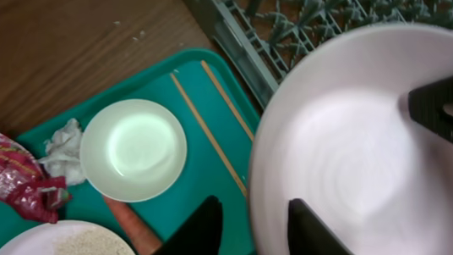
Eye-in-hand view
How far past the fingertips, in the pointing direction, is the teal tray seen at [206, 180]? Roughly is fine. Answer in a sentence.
Along the gripper's pointing direction, the teal tray lies ahead of the fingertips by 226 millimetres.
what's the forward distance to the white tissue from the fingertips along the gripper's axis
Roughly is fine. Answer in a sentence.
The remaining forward travel before the fingers are even with the white tissue is 193 millimetres.
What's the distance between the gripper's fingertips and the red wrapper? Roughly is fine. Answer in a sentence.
The distance from the fingertips to the red wrapper is 356 millimetres.
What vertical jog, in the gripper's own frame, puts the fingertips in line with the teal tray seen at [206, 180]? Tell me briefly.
You'd move 176 millimetres down.
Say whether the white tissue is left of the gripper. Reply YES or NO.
YES
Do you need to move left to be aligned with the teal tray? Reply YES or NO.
YES
